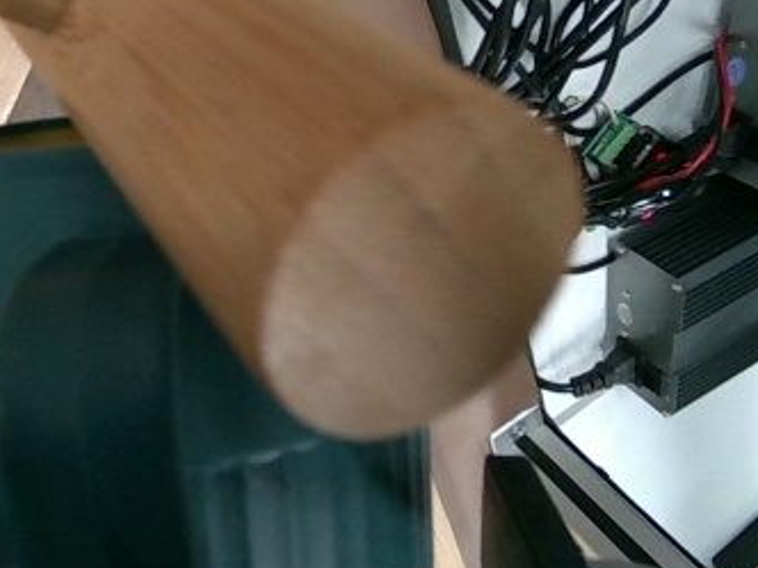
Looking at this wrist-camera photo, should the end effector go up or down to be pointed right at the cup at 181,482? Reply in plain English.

The gripper should go up.

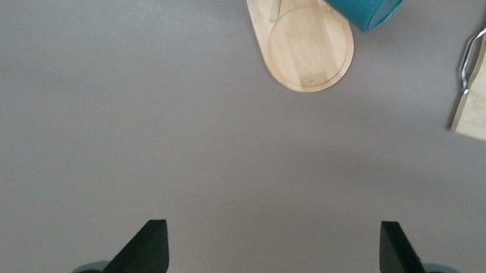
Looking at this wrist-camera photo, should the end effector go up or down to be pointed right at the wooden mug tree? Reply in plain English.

The gripper should go up.

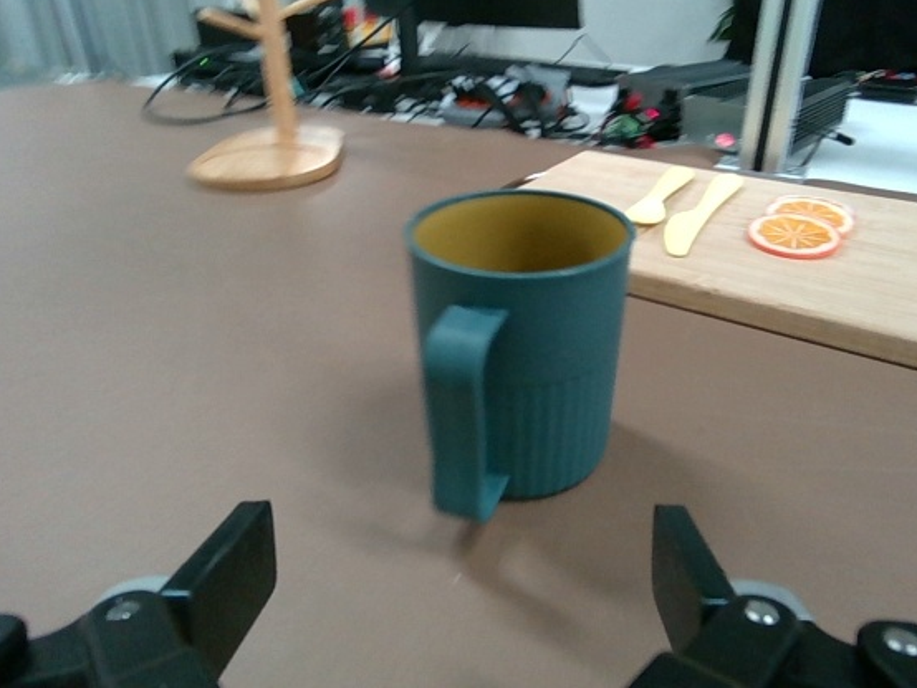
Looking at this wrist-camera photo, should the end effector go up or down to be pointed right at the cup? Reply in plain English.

The gripper should go up.

